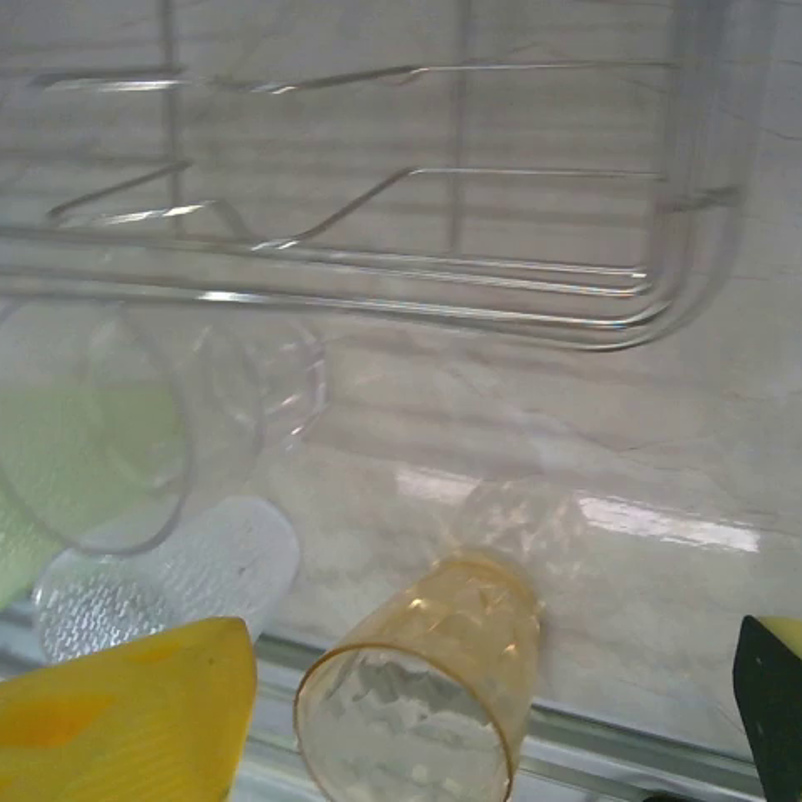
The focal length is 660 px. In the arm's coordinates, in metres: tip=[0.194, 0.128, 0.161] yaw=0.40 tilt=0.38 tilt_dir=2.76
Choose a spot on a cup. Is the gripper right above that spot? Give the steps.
Cup: at (231, 560)
Going straight down, the gripper lands at: (609, 421)
Gap right in the picture ≈ -0.135 m
Gap up in the picture ≈ -0.052 m
Picture right, in the arm's axes = (cos(yaw), sin(yaw)) = (cos(0.40), sin(0.40)) = (0.921, 0.389)
Picture up, in the arm's axes = (-sin(yaw), cos(yaw)) = (-0.389, 0.921)
Move = gap right × picture right + gap up × picture up = -0.135 × (0.921, 0.389) + (-0.052) × (-0.389, 0.921) = (-0.104, -0.100) m
Goal = tip + move = (0.194, 0.128) + (-0.104, -0.100) = (0.090, 0.028) m
Distance to move = √((-0.104)² + (-0.100)²) = 0.144 m
Lined up (within 0.02 m)? 0.144 ≥ 0.02, so no
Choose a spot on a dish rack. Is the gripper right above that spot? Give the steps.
Dish rack: at (680, 184)
Going straight down, the gripper lands at: (609, 421)
Gap right in the picture ≈ 0.022 m
Gap up in the picture ≈ 0.080 m
Picture right, in the arm's axes = (cos(yaw), sin(yaw)) = (cos(0.40), sin(0.40)) = (0.921, 0.389)
Picture up, in the arm's axes = (-sin(yaw), cos(yaw)) = (-0.389, 0.921)
Move = gap right × picture right + gap up × picture up = 0.022 × (0.921, 0.389) + 0.080 × (-0.389, 0.921) = (-0.011, 0.082) m
Goal = tip + move = (0.194, 0.128) + (-0.011, 0.082) = (0.183, 0.210) m
Distance to move = √((-0.011)² + 0.082²) = 0.083 m
Lined up (within 0.02 m)? 0.083 ≥ 0.02, so no
